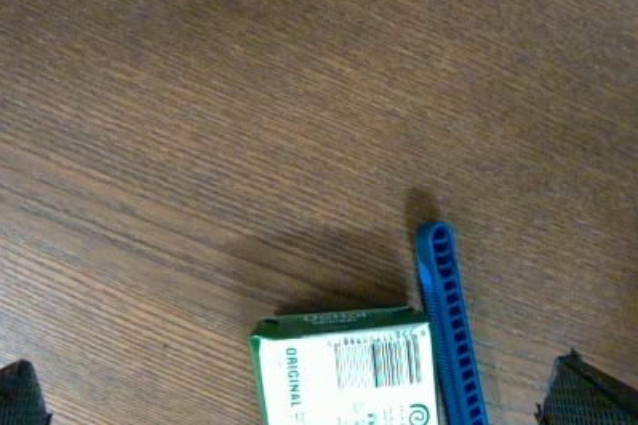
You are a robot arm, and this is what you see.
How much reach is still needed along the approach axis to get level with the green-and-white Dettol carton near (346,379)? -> Looks like 1.8 in.
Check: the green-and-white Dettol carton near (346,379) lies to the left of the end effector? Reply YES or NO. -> NO
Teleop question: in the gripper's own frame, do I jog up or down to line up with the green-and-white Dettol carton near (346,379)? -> You'd move down.
